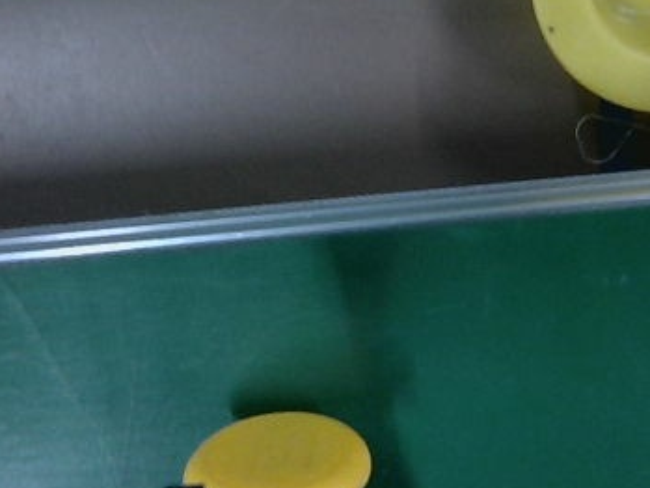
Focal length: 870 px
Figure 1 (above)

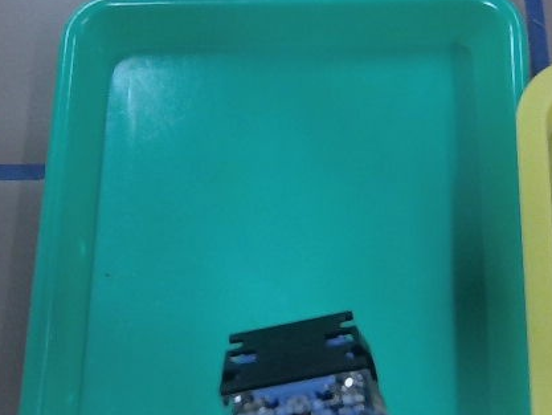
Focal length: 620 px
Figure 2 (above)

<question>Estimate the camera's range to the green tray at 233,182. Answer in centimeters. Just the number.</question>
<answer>34.4</answer>
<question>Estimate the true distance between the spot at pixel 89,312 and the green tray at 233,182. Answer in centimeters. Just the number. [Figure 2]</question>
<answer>10.6</answer>
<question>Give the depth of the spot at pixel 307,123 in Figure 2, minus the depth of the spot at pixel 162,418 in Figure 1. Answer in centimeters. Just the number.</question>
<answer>14.4</answer>
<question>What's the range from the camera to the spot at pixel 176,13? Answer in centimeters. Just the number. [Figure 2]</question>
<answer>34.8</answer>
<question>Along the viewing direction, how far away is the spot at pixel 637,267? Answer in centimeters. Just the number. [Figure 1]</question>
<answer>19.0</answer>
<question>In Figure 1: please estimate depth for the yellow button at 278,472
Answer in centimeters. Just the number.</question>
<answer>19.8</answer>
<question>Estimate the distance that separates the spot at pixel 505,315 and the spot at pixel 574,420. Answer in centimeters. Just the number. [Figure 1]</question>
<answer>3.1</answer>
